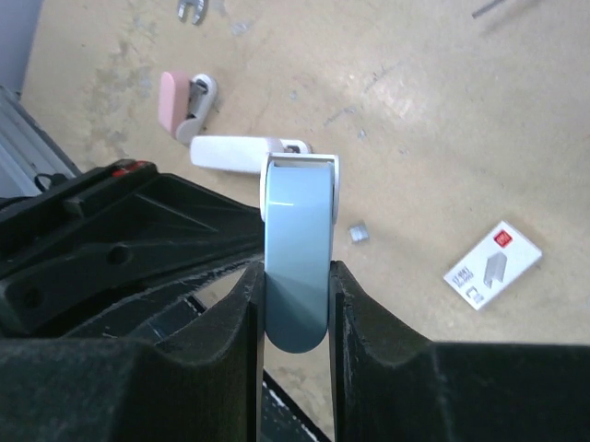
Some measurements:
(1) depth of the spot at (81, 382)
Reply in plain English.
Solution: Along the camera's viewing axis, the spot at (81, 382) is 3.2 cm out.
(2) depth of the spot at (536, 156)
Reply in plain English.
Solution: Along the camera's viewing axis, the spot at (536, 156) is 24.7 cm out.
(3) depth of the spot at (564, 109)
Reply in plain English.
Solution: Along the camera's viewing axis, the spot at (564, 109) is 23.7 cm out.
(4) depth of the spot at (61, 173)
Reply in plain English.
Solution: Along the camera's viewing axis, the spot at (61, 173) is 52.4 cm out.
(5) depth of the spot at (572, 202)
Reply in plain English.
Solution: Along the camera's viewing axis, the spot at (572, 202) is 23.8 cm out.
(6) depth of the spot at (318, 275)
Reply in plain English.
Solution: Along the camera's viewing axis, the spot at (318, 275) is 13.1 cm out.
